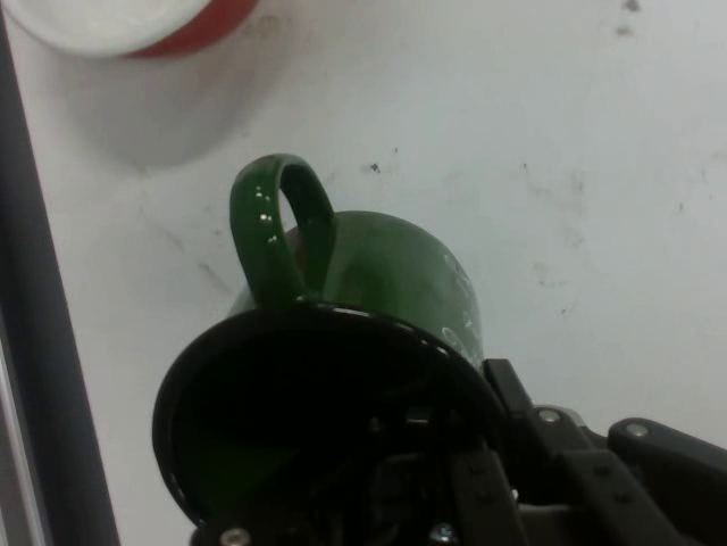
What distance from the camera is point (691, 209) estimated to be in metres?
0.285

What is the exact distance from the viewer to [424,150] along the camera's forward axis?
322mm

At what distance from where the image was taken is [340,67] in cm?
33.6

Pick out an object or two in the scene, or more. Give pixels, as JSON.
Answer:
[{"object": "green mug", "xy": [397, 284]}]

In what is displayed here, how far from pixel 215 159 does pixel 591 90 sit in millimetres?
185

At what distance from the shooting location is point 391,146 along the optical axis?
1.072 ft

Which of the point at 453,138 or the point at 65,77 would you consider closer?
the point at 453,138

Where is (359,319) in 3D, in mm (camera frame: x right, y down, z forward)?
(-1, 9, 130)

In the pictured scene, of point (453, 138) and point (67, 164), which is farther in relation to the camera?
point (67, 164)

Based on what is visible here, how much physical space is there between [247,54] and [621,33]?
0.588ft

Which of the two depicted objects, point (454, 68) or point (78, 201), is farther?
point (78, 201)

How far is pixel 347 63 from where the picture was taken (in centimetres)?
33.5

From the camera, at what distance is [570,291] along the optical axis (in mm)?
299

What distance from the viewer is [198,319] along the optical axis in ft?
1.170

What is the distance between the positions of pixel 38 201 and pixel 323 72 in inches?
7.14

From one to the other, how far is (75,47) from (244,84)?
82 millimetres

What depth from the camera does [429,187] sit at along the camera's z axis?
320 millimetres

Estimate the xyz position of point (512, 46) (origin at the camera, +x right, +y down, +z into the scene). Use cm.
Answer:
(6.7, -10.1, 31.0)
